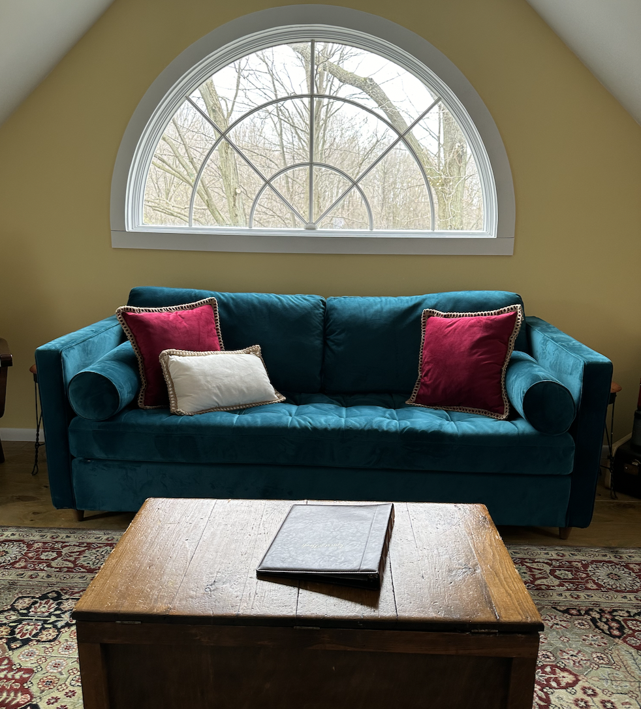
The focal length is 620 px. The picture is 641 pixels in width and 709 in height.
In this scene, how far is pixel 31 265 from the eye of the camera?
141 inches

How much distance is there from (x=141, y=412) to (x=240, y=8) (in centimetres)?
224

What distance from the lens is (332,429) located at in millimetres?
2559

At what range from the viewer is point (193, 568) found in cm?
150

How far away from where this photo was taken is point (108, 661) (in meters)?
1.38

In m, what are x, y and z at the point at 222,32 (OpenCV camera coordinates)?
(-0.53, -1.74, 3.33)

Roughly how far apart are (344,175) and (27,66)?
1747mm

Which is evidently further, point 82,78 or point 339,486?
point 82,78

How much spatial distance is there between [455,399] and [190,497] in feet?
4.17

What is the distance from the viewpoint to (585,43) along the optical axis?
309 cm

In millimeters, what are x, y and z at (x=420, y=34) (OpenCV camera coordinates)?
(537, -1722, 3324)

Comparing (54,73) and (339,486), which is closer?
(339,486)

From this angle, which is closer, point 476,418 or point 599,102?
point 476,418

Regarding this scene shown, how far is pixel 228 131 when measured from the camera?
11.5 feet

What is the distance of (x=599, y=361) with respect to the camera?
248cm

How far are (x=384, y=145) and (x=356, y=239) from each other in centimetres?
57

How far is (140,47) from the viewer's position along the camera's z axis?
337 cm

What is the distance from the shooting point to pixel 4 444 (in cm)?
366

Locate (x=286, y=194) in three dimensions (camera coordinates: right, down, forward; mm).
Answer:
(-200, -931, 3596)

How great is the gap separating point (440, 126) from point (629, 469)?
2.09 metres

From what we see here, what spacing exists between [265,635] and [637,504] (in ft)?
7.71
